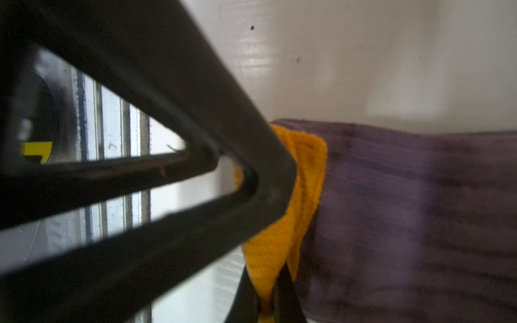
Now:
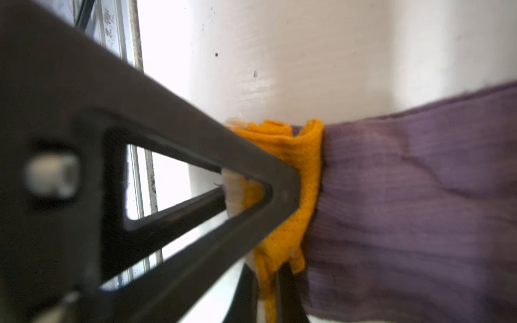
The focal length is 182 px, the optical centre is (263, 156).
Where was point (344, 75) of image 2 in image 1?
[408, 78]
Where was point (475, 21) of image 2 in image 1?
out of view
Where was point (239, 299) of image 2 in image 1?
on the gripper
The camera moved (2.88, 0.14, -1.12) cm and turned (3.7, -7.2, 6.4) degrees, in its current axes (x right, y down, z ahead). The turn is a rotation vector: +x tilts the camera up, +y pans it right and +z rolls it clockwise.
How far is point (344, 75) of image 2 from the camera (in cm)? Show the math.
Same point in image 1: (408, 78)
Lens distortion: small
With the camera's turn undone = (408, 78) rotated by (-3.7, 7.2, -6.4) degrees = (434, 65)
Parallax in x = 434 - 344 = 90 px
Pixels from centre = 434 - 263 = 171 px
Depth = (focal length * move right - pixels from centre * move ahead) / parallax = (182 * 2.88 - 171 * (-1.12)) / 90 = (524.16 - (-191.52)) / 90 = 715.68 / 90 = 8.0 cm
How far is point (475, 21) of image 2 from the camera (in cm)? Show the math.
Same point in image 1: out of view, so can't triangulate
Depth by eye: about 6.0 cm
